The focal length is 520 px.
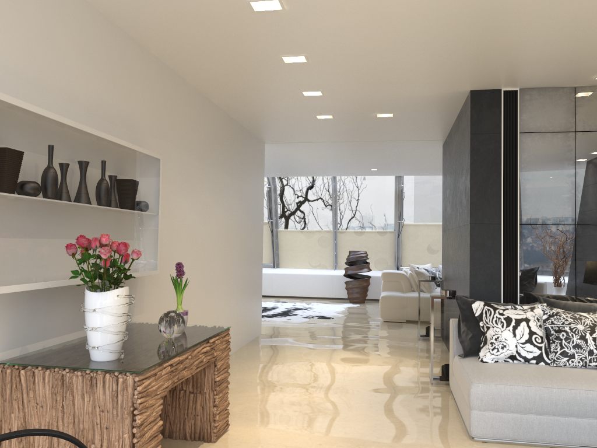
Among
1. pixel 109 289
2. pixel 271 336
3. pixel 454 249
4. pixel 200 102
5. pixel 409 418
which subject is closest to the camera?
pixel 109 289

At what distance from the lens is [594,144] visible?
4839 mm

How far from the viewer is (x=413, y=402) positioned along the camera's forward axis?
4.51 m

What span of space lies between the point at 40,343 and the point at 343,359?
3961 mm

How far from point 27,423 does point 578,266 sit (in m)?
4.59

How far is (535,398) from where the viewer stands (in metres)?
3.54

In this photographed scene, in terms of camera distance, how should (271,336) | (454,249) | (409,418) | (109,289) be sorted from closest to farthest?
(109,289) < (409,418) < (454,249) < (271,336)

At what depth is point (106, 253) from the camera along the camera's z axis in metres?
2.54

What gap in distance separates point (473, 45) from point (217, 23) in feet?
6.34

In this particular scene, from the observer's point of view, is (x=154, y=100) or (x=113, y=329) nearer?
(x=113, y=329)

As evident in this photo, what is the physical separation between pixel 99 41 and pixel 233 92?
1.94 m

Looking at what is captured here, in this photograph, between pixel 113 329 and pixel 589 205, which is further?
pixel 589 205

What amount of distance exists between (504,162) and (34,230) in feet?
13.5

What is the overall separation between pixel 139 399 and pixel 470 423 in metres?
2.36

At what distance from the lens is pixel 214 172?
5718mm

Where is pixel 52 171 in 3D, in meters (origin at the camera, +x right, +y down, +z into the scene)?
(-1.30, -0.28, 2.73)

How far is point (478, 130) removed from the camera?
5033 millimetres

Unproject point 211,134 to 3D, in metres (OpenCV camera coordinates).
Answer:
(-0.94, -0.97, 5.60)

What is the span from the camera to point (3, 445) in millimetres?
2555

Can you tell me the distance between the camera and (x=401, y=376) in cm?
541

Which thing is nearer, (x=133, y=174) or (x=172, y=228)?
(x=133, y=174)

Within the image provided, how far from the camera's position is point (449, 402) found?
4530 millimetres

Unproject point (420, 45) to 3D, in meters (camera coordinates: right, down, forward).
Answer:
(0.94, -1.37, 3.96)
